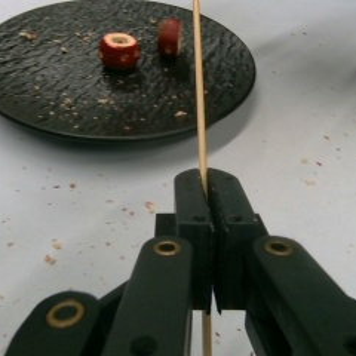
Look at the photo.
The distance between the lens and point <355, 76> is 0.298 m.
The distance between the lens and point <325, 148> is 0.224 m.
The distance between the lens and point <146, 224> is 0.169 m.
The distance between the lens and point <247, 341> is 0.134 m.
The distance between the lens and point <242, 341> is 0.134 m.
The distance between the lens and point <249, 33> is 0.340 m.
